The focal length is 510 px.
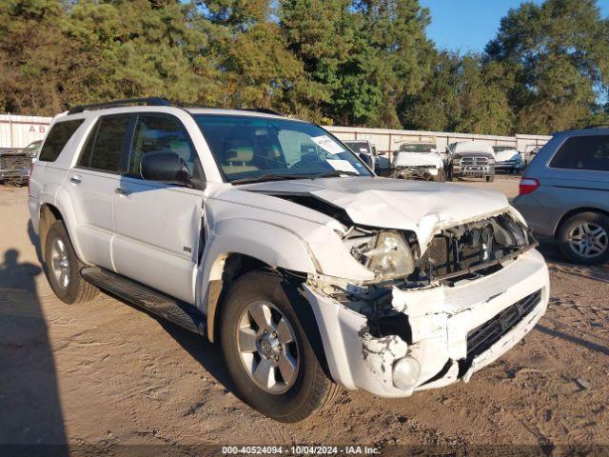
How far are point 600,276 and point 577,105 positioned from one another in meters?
54.0

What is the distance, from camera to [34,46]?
27438 mm

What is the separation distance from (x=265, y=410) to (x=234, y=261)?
3.03ft

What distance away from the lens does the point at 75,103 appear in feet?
96.7

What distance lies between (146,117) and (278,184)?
1542mm

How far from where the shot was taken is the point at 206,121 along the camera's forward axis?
151 inches

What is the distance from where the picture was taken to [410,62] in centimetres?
4097

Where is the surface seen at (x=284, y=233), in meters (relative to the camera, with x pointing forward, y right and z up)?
(2.77, -0.11, -0.03)

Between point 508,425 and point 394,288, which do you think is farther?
point 508,425

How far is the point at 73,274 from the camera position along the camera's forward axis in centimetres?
500

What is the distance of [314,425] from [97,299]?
10.8ft

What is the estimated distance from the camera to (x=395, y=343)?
2408 millimetres

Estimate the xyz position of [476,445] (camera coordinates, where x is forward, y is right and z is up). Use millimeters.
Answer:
(2832, 961, -1212)

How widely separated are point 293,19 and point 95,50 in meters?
12.8

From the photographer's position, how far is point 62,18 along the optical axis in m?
27.5

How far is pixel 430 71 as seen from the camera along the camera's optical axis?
152 feet

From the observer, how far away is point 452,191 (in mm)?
3293

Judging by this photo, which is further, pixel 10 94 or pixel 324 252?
pixel 10 94

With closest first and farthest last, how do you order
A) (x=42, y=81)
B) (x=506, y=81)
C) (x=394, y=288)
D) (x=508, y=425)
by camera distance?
(x=394, y=288), (x=508, y=425), (x=42, y=81), (x=506, y=81)

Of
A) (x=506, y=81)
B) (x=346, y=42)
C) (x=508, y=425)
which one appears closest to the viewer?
(x=508, y=425)

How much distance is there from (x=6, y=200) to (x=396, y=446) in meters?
14.0

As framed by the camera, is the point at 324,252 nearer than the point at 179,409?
Yes

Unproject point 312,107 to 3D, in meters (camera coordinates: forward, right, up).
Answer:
(37.31, 0.60, 8.95)
